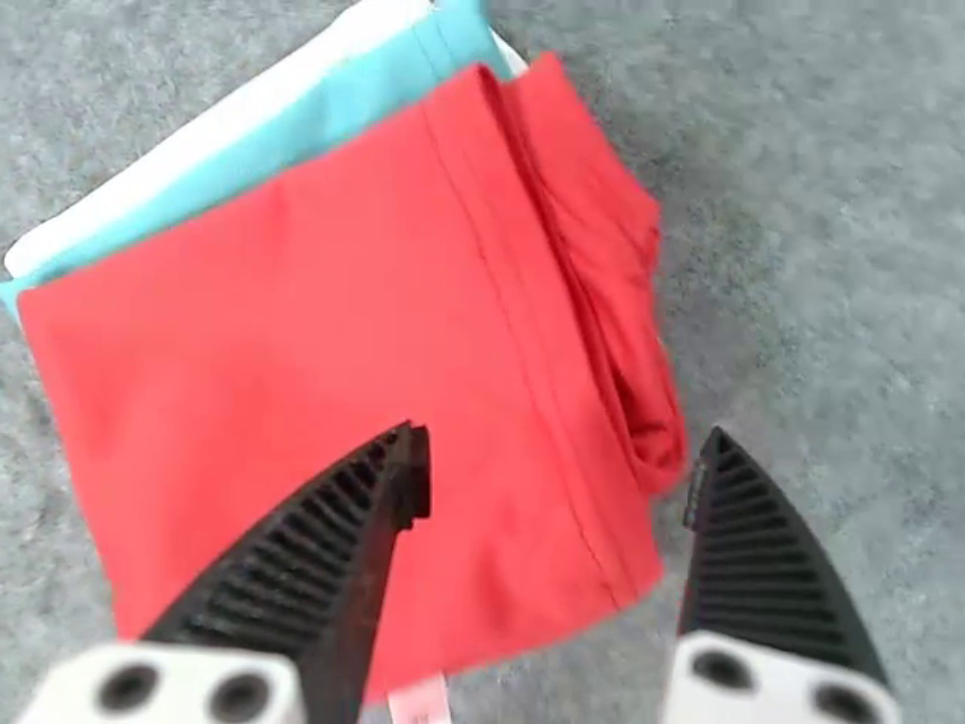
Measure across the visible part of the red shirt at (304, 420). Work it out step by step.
True size ≈ 17.8 cm
Endpoints: (77, 493), (652, 310)
Size in the image = sqrt((652 - 77)^2 + (493 - 310)^2) = 603 px
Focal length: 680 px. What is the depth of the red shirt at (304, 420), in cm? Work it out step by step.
Distance = focal length * true size / size in the image = 680 * 17.8 / 603 = 20.1 cm
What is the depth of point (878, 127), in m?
0.225
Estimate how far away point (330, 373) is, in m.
0.203
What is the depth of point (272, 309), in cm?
20.6
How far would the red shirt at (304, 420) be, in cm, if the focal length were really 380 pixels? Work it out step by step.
Distance = focal length * true size / size in the image = 380 * 17.8 / 603 = 11.2 cm
